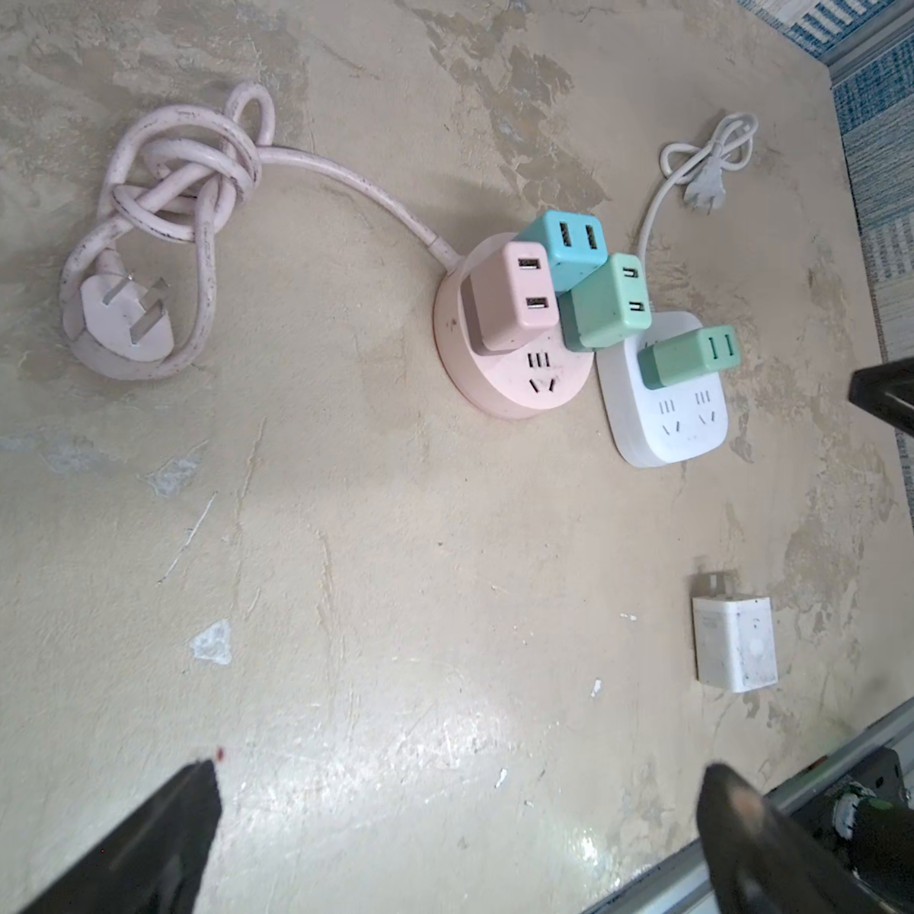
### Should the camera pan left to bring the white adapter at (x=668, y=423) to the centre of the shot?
no

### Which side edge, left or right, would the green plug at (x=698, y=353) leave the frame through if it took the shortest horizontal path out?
right

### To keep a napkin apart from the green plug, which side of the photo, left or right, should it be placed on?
left

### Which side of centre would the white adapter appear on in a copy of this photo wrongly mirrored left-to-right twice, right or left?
right

